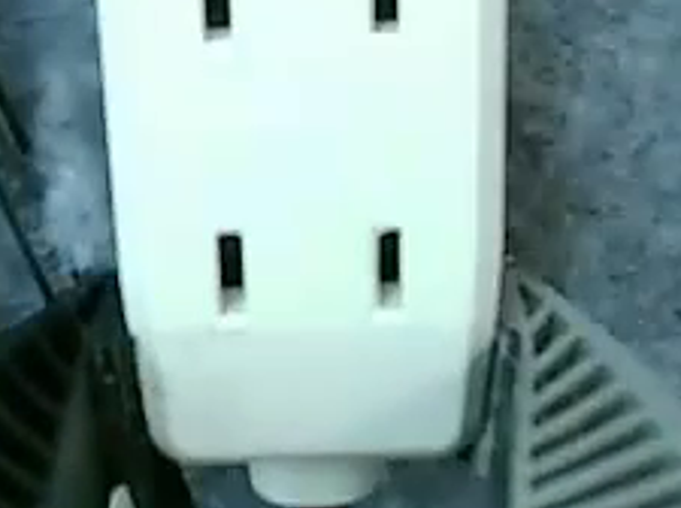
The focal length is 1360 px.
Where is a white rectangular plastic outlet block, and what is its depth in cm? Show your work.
Position in the image: (298, 116)
Opposite edges: (110, 151), (503, 140)
Apparent size = sqrt((503 - 110)**2 + (151 - 140)**2) = 393 px
True size ~ 3.1 cm
Distance = focal length * true size / apparent size = 1360 * 3.1 / 393 = 10.7 cm
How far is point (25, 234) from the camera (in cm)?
14.1
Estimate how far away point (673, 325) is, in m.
0.14
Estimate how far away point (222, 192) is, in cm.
11.0
